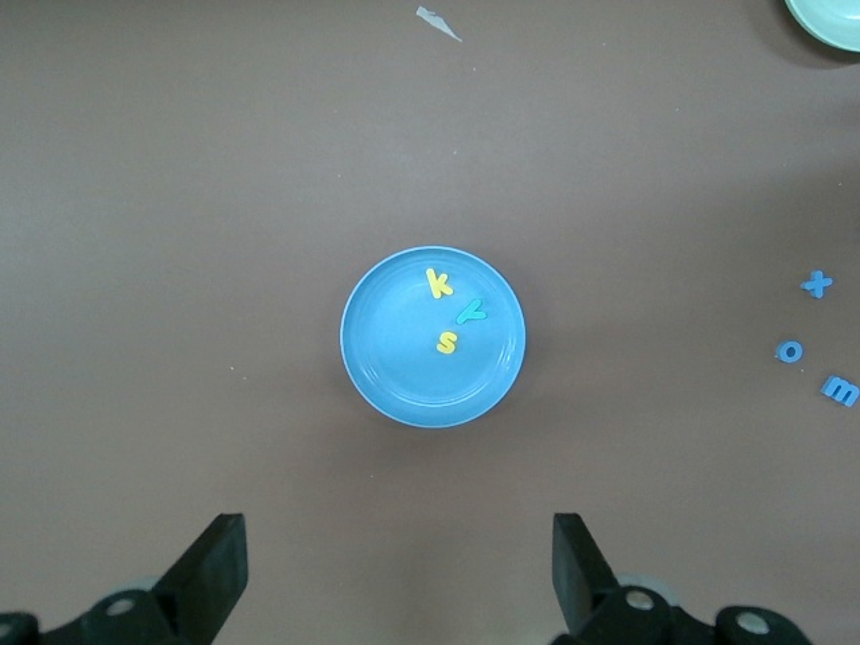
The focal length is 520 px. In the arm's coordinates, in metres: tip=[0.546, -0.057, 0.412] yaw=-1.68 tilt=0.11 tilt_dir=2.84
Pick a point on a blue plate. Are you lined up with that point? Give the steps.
Blue plate: at (434, 323)
Where the gripper would land: (432, 312)
Gap right in the picture ≈ 0.002 m
Gap up in the picture ≈ -0.012 m
Picture right, in the arm's axes = (cos(yaw), sin(yaw)) = (cos(-1.68), sin(-1.68)) = (-0.109, -0.994)
Picture up, in the arm's axes = (-sin(yaw), cos(yaw)) = (0.994, -0.109)
Move = gap right × picture right + gap up × picture up = 0.002 × (-0.109, -0.994) + (-0.012) × (0.994, -0.109) = (-0.012, -0.001) m
Target = tip + move = (0.546, -0.057) + (-0.012, -0.001) = (0.534, -0.058) m
Distance to move = √((-0.012)² + (-0.001)²) = 0.012 m
Lined up (within 0.02 m)? 0.012 < 0.02, so yes
